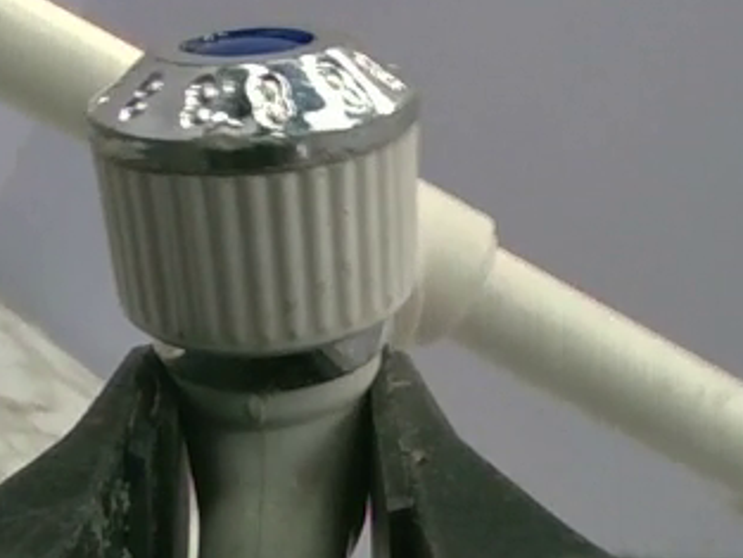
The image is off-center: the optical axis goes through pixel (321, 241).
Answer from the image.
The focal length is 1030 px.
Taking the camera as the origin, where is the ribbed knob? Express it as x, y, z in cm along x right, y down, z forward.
-0.7, -1.1, 10.8
